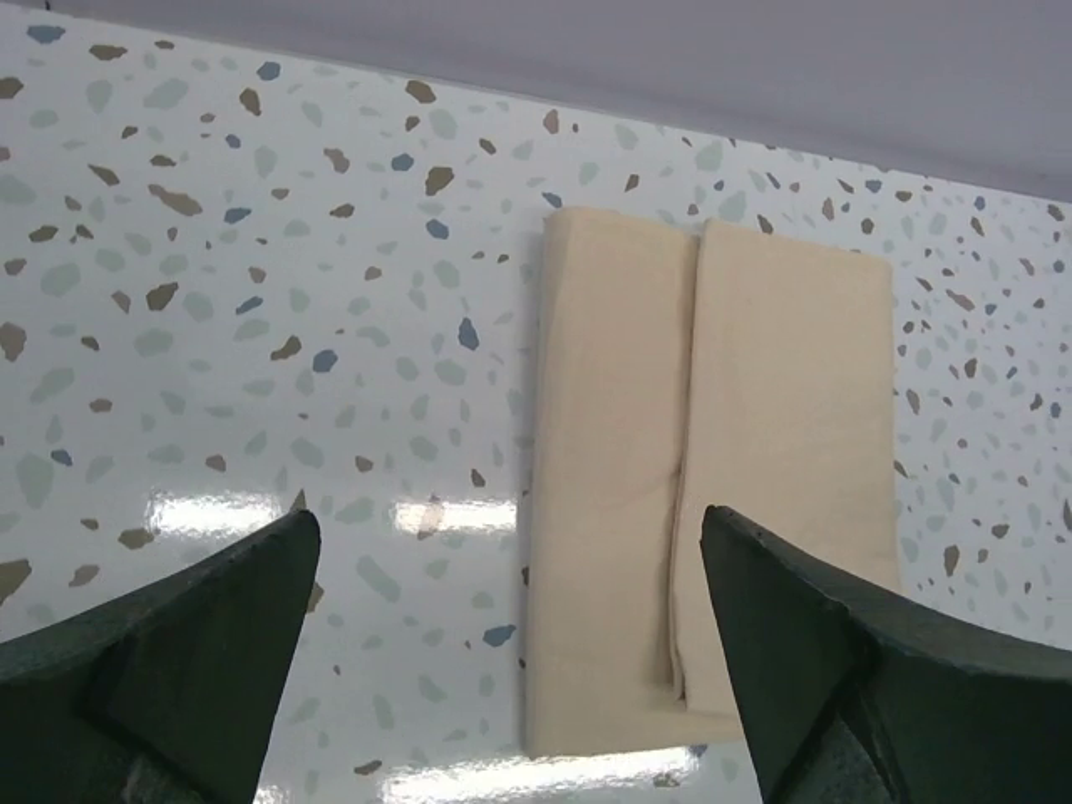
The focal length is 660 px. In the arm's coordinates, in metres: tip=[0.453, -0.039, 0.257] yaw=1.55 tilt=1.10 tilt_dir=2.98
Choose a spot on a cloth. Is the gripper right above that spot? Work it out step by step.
Cloth: pixel (679, 364)
Where the gripper would land: (411, 547)
Offset right in the image ≈ 0.161 m
Offset up in the image ≈ 0.115 m
Image right, in the arm's axes = (cos(yaw), sin(yaw)) = (cos(1.55), sin(1.55)) = (0.021, 1.000)
Image up, in the arm's axes = (-sin(yaw), cos(yaw)) = (-1.000, 0.021)
Move = offset right · image right + offset up · image up = 0.161 · (0.021, 1.000) + 0.115 · (-1.000, 0.021) = (-0.112, 0.163) m
Target = tip + move = (0.453, -0.039) + (-0.112, 0.163) = (0.341, 0.124) m
Length of the move = √((-0.112)² + 0.163²) = 0.198 m
Lined up (within 0.02 m)? 0.198 ≥ 0.02, so no
